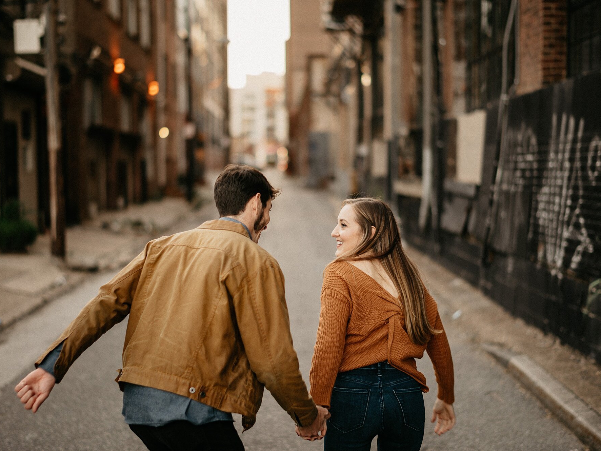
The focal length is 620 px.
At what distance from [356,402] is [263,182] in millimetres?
929

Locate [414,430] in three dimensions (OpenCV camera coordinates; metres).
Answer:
(0.45, 0.81, 2.47)

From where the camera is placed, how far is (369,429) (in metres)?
2.39

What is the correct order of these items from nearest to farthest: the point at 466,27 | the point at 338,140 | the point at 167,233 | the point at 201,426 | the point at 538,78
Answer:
the point at 201,426
the point at 538,78
the point at 466,27
the point at 167,233
the point at 338,140

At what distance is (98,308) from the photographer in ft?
7.53

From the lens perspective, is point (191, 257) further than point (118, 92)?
No

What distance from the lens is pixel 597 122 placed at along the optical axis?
5663 millimetres

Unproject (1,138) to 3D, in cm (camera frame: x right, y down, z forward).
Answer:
(-593, -173, 1216)

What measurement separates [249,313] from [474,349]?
15.9 ft

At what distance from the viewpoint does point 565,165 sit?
632cm

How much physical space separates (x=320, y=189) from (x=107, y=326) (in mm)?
40936

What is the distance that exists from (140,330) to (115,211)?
19820mm

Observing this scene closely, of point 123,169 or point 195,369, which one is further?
point 123,169

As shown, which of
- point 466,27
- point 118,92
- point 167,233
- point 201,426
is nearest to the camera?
point 201,426

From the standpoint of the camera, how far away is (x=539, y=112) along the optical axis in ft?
23.0

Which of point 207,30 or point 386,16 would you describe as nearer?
point 386,16

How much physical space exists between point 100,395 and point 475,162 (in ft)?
22.0

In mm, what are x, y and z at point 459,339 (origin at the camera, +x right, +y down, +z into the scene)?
(1752, 1254, 6869)

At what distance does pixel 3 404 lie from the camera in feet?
15.9

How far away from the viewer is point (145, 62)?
2655 centimetres

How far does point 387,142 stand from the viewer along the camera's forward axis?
1682 centimetres

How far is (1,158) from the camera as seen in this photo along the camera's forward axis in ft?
40.0

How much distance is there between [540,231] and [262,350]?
5.49 metres
